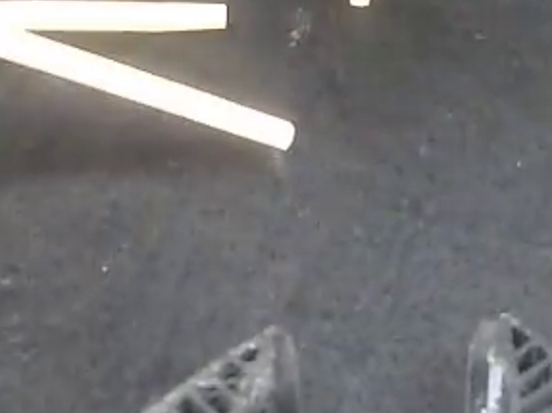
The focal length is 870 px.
Find the real distance, not the image one, between the spot at (45, 102) and the spot at (314, 156). Around 3.1 cm, point to point.
dist the spot at (97, 317) to the spot at (62, 141)? About 2.1 cm, straight-line.
How far is the spot at (464, 400) from me, looking through this camera? Depth: 9.4 cm.
Compute the depth of the spot at (501, 179) in camera coordinates. It's about 10.3 cm away.
Find the distance between the spot at (464, 400) and the spot at (501, 179). 2.7 cm
please estimate depth for the spot at (291, 102) 10.5 cm from the camera.
What's the camera's distance to the spot at (45, 102)? I'd estimate 10.4 cm.
